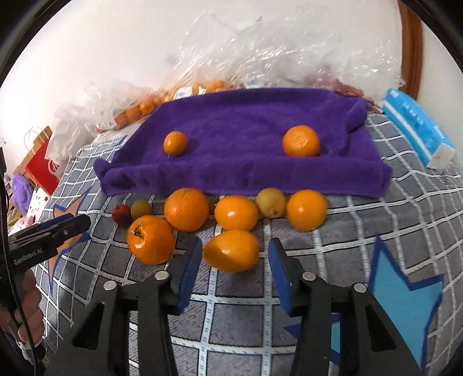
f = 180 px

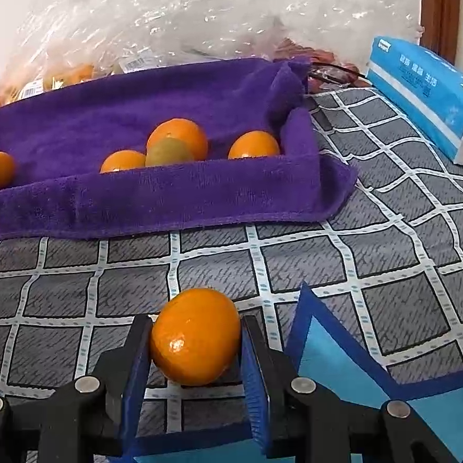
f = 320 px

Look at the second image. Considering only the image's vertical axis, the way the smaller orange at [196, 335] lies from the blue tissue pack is down.
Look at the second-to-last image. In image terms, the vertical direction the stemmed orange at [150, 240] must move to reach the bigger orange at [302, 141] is up.
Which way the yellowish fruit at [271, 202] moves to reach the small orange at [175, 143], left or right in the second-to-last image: left.
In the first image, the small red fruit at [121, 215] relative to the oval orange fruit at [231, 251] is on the left.
